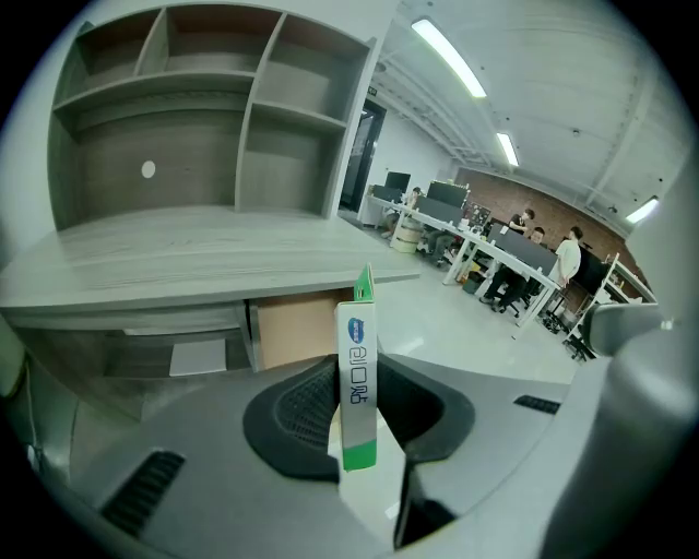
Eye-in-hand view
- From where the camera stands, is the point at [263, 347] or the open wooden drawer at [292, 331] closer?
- Going with the point at [263, 347].
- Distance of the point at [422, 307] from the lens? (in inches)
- I'd say 60.3 inches.
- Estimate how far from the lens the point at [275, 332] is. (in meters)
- Approximately 0.261 meters.
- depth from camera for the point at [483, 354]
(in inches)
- It's roughly 45.3 inches from the lens.
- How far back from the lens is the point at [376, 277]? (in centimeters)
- Roughly 23.1 centimeters.
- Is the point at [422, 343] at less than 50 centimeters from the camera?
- no
